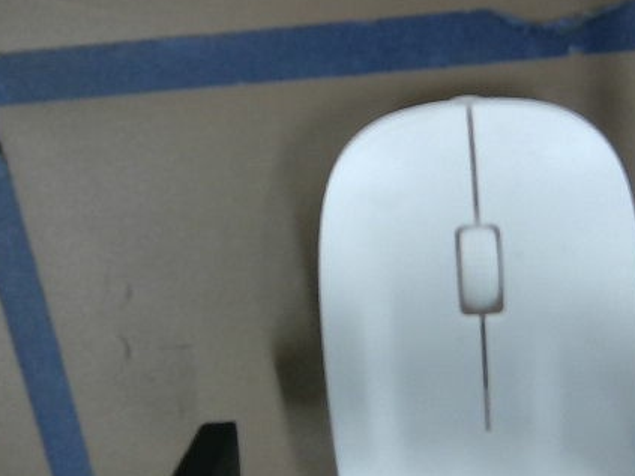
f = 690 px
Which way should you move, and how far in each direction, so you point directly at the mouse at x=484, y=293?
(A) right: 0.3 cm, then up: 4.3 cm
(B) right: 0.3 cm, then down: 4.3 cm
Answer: (A)
